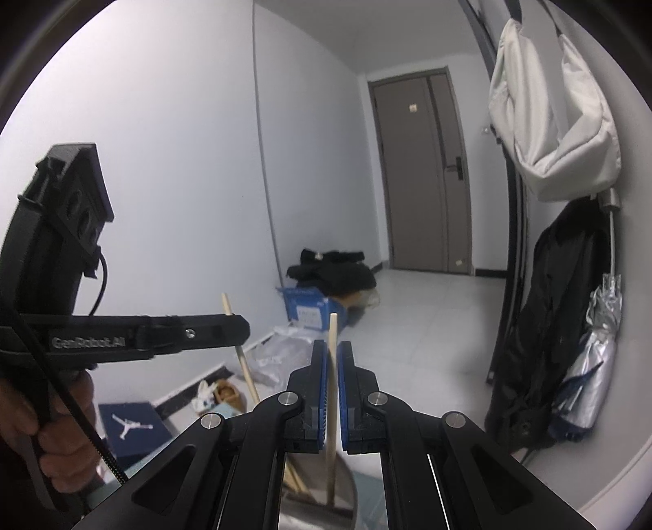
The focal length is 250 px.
### What's the distance to the point at x=317, y=230 from the camera position in feet? A rough figure will do. Reply in plain English.
About 6 ft.

### Tell me the distance from the camera to the point at x=465, y=248. Answer in feet. A rough figure will do. Reply in plain English.
It's 7 ft away.

### How far is it from the point at x=437, y=300 over to the point at x=162, y=147 in feet? A rough figure will do. Reply in plain English.
The distance is about 6 ft.

### how far away is the point at x=437, y=300 from the camera in this shot
Answer in feet. A rough figure will do. Reply in plain English.
That's 6 ft.

### What distance separates the point at x=348, y=247 from the camera in feet? A rough figure will do. Reply in plain English.
The depth is 7 ft.

